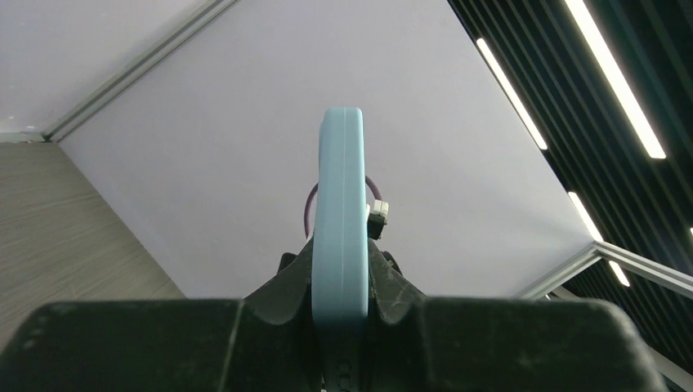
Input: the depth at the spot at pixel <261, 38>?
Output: 0.815 m.
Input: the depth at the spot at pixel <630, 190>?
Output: 2.573 m.
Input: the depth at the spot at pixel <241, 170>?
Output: 0.865 m.
